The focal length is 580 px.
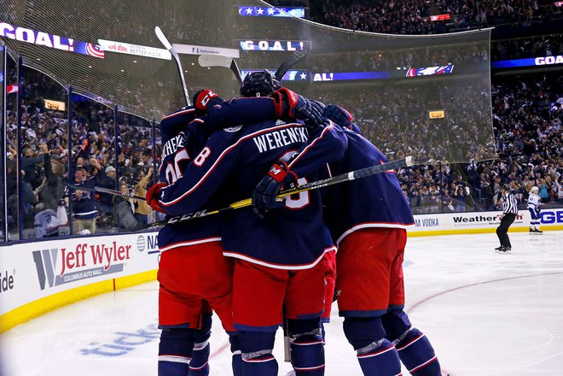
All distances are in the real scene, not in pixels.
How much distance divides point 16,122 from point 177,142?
2.85 metres

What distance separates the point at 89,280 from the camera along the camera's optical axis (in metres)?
5.50

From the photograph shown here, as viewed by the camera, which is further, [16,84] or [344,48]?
[344,48]

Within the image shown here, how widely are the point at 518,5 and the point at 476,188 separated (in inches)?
492

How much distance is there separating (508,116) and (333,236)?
2052 centimetres

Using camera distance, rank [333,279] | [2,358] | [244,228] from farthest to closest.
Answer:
[333,279], [244,228], [2,358]

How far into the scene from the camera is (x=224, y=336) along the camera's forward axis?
364 centimetres

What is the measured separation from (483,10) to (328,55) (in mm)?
14169

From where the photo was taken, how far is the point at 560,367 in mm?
2633

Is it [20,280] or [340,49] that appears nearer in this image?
[20,280]

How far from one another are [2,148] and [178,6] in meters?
4.51

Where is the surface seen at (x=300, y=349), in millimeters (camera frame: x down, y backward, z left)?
(502, -1802, -60)

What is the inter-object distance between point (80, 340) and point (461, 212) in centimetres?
1064

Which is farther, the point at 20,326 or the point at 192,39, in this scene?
the point at 192,39

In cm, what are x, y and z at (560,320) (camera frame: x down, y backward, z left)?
(85, -376, -180)

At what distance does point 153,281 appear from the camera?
22.0ft

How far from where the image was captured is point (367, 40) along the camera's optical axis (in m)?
10.6

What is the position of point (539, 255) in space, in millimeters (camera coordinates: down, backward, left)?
(944, -8180, -3639)

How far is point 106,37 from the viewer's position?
18.4 ft

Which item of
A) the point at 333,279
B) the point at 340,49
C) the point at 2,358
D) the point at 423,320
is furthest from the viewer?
the point at 340,49

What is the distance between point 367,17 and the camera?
20812 millimetres

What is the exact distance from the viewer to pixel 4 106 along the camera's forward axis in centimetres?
303

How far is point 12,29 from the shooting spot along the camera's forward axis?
13.0 feet
